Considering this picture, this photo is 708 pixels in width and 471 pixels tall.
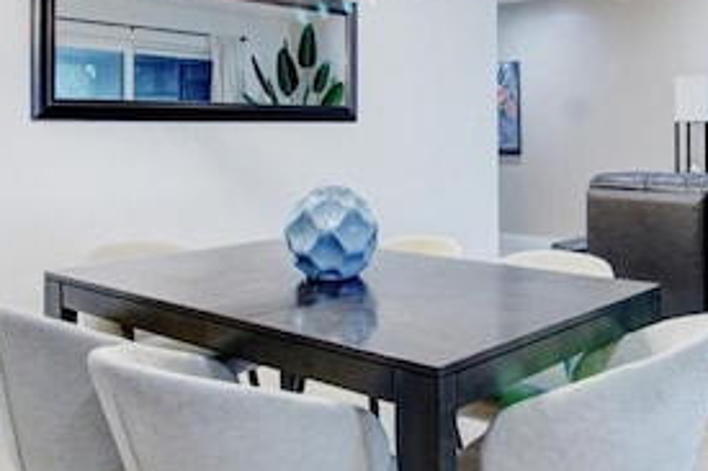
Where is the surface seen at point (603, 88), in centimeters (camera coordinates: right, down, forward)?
(232, -136, 720)

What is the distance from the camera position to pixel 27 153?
3562mm

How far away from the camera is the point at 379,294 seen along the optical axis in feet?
7.33

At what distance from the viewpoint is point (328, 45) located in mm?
4566

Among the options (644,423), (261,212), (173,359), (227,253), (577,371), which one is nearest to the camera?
(644,423)

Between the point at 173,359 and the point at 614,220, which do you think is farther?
the point at 614,220

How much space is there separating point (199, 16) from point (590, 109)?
444cm

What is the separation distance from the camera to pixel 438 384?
1515mm

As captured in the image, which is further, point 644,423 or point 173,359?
point 173,359

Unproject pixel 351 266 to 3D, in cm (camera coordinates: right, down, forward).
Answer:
(0, 8, 238)

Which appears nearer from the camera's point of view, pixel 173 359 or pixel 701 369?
pixel 701 369

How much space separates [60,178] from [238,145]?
895mm

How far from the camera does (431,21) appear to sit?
5153 mm

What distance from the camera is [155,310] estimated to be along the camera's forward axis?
2.21 m

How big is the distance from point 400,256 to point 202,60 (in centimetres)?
172

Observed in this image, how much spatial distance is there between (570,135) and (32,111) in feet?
17.2

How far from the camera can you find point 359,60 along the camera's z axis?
15.6 ft

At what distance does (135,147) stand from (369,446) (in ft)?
8.24

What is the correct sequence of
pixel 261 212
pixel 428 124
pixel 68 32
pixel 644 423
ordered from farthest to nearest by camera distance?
1. pixel 428 124
2. pixel 261 212
3. pixel 68 32
4. pixel 644 423

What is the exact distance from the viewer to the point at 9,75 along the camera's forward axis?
3.48 meters

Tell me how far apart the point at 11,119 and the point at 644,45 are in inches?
211

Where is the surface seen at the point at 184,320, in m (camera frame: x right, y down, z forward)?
(-0.41, 0.21, 2.12)

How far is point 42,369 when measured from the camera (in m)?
2.01
